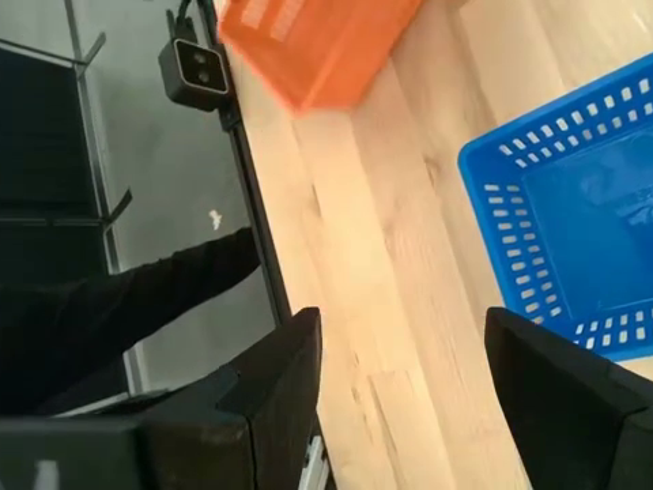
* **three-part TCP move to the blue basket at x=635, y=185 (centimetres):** right by 13, up by 1, forward by 13
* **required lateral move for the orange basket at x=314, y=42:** left
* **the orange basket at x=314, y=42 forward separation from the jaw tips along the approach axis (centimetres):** 28
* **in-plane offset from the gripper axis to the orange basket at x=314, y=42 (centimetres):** left by 5, up by 8
